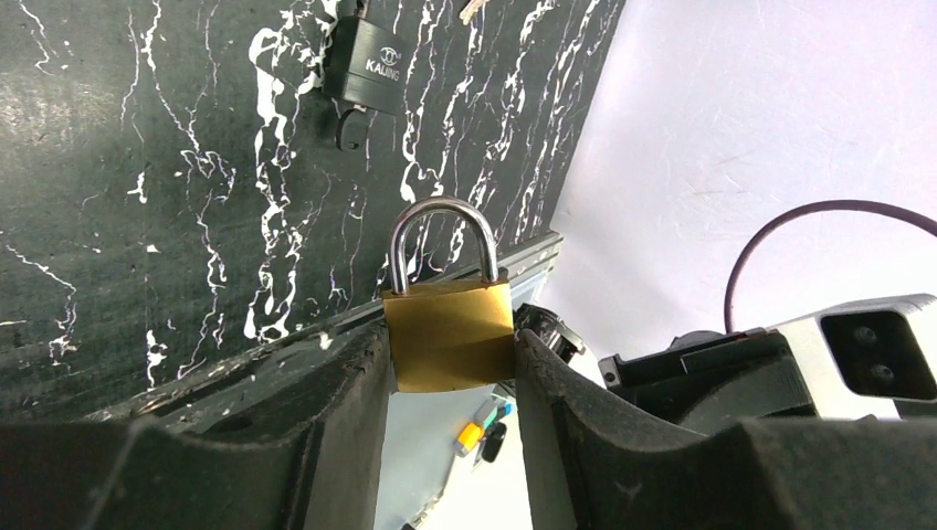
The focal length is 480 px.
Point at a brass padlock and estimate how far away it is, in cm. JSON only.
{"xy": [450, 317], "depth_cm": 13.5}
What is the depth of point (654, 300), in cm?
75.7
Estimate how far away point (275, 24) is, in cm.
25.5
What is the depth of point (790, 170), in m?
0.614
